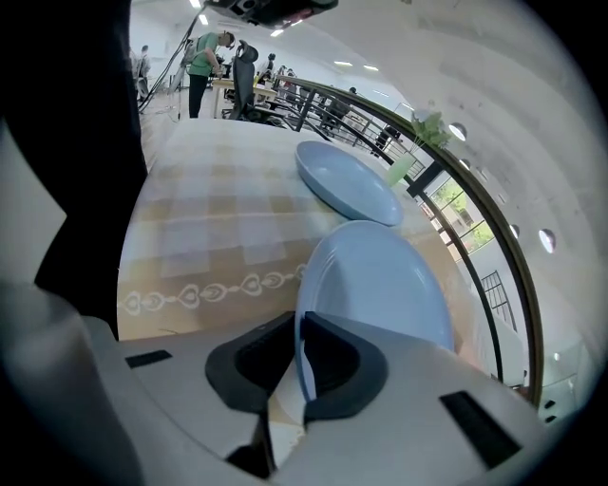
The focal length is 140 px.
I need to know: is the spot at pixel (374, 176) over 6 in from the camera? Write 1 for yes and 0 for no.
1
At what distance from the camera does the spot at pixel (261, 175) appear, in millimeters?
202 mm
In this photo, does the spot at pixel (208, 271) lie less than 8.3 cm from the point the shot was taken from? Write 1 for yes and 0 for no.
0
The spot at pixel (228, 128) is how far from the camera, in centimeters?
25.9 cm
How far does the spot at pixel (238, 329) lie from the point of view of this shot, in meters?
0.093 m
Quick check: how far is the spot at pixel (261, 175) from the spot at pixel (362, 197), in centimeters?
20.1 cm
